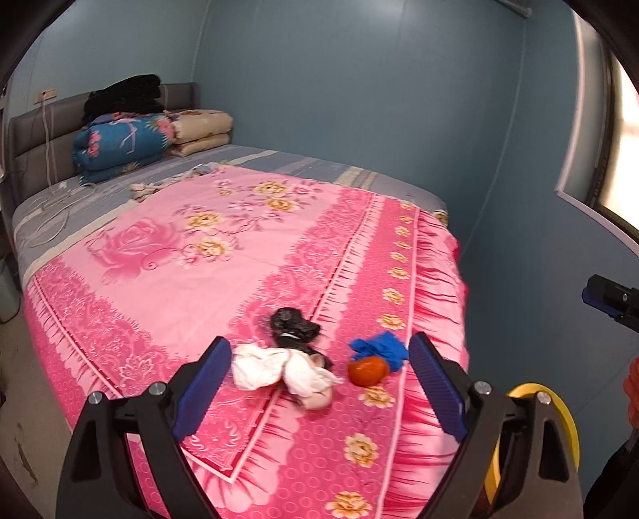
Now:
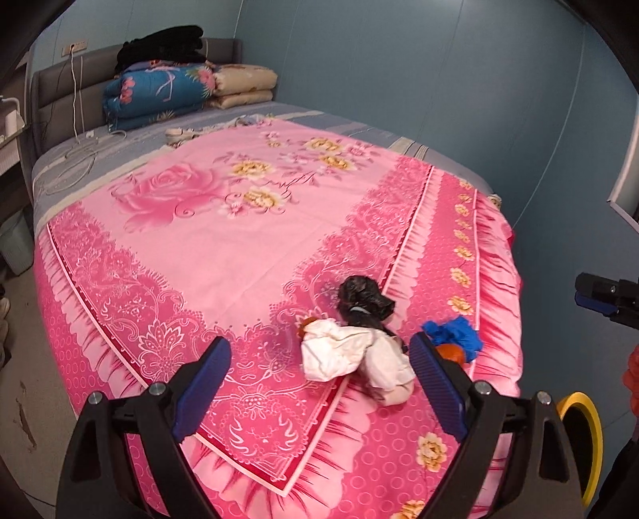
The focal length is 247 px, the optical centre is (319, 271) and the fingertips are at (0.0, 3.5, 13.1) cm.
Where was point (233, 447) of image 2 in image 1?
[191, 445]
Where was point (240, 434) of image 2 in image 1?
[197, 435]
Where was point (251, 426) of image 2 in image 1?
[205, 429]
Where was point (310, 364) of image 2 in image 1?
[238, 378]
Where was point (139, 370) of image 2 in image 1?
[121, 392]
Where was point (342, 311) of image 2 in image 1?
[275, 338]
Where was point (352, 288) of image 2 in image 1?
[279, 318]
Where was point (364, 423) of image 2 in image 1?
[294, 425]
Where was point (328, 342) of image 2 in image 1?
[253, 361]
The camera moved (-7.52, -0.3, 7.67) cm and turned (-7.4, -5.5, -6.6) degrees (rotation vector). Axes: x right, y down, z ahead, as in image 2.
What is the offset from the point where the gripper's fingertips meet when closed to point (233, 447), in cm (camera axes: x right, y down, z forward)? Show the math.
In image 1: (191, 445)
Lens distortion: too large to triangulate
Depth ~ 18.4 cm
Right of the camera ~ -8.4 cm
Down from the camera ~ 17.1 cm
Offset = (right, down, depth) - fingertips = (-8.4, 17.1, 18.4) - (0.0, 3.5, 13.1) = (-8.4, 13.6, 5.3) cm
Would the fingertips close on that exact spot? no
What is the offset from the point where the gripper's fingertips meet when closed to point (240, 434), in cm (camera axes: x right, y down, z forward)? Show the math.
In image 1: (197, 435)
Lens distortion: too large to triangulate
Depth ~ 19.6 cm
Right of the camera ~ -7.8 cm
Down from the camera ~ 16.2 cm
Offset = (right, down, depth) - fingertips = (-7.8, 16.2, 19.6) - (0.0, 3.5, 13.1) = (-7.8, 12.7, 6.5) cm
Would the fingertips close on that exact spot? no
